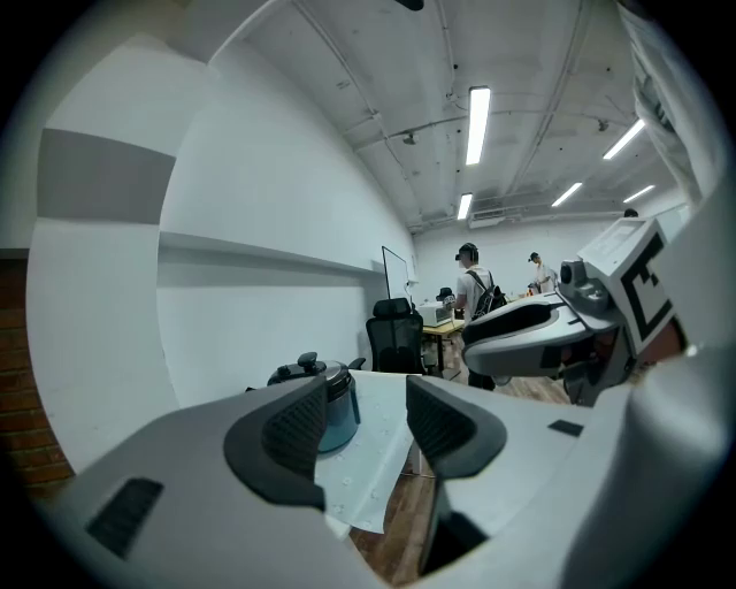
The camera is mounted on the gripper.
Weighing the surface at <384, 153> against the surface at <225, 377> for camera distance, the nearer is the surface at <225, 377>.
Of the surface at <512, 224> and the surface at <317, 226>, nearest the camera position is the surface at <317, 226>.
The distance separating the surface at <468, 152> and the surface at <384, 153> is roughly one hundred fourteen centimetres.
